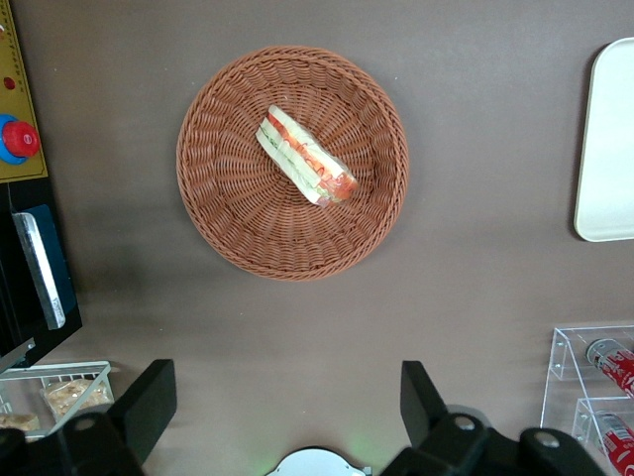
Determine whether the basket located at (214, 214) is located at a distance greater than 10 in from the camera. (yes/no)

Yes.

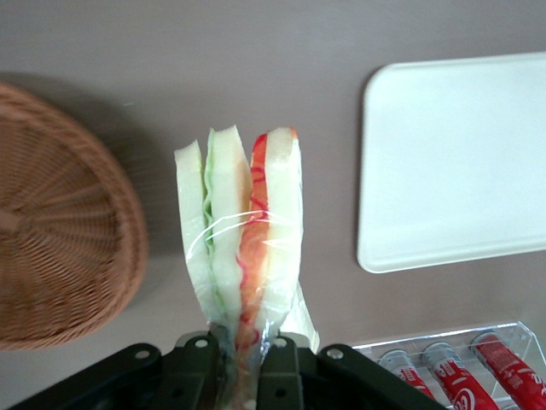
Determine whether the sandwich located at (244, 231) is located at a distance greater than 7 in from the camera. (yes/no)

No.

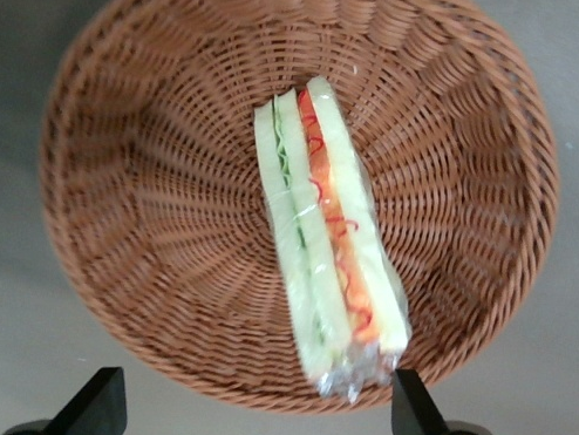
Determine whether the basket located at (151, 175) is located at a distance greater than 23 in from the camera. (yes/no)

No.

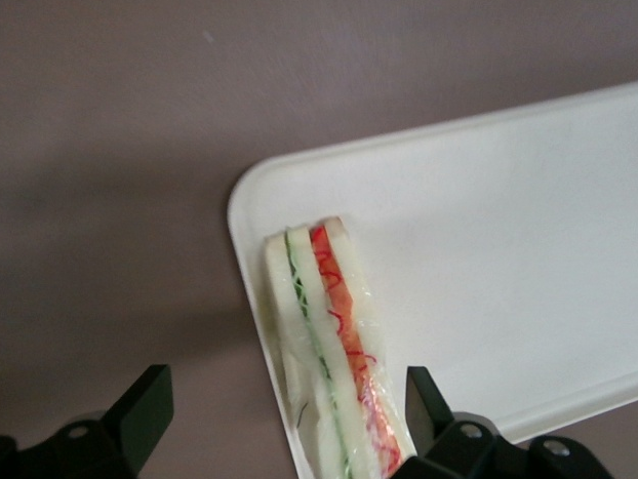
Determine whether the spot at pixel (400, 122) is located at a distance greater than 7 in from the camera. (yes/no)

Yes.

